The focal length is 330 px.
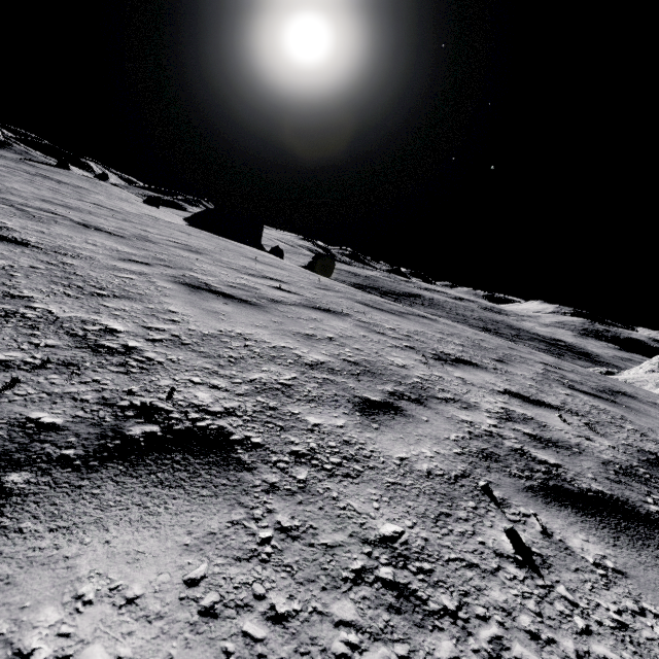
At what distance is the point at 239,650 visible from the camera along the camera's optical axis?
0.77 m

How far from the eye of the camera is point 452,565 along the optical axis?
1.17 meters

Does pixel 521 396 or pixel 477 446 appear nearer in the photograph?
pixel 477 446

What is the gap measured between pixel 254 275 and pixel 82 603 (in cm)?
625

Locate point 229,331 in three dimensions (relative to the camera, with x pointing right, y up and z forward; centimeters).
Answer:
(-89, -1, 292)

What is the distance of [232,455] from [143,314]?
1.85 metres

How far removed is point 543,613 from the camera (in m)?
1.09

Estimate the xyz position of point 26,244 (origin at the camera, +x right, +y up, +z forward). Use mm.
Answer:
(-3494, 979, 3797)

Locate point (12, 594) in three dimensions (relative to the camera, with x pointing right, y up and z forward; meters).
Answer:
(-0.72, -0.60, 0.75)

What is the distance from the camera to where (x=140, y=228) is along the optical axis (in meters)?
9.21

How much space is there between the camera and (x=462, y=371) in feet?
13.2

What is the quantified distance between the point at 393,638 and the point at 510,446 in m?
1.76

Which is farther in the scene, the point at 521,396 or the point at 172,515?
the point at 521,396

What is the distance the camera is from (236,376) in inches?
83.1

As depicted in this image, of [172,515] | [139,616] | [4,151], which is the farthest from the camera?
[4,151]

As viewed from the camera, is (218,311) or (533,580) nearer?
(533,580)

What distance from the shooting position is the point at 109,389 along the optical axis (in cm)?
159

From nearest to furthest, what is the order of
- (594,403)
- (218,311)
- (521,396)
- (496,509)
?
1. (496,509)
2. (218,311)
3. (521,396)
4. (594,403)

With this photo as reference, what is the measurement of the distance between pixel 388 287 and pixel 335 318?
70.3 metres

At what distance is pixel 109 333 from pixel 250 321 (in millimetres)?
1369

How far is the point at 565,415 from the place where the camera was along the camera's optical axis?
3502mm

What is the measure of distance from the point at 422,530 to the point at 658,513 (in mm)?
1755

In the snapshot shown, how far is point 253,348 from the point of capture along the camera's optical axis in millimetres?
2680
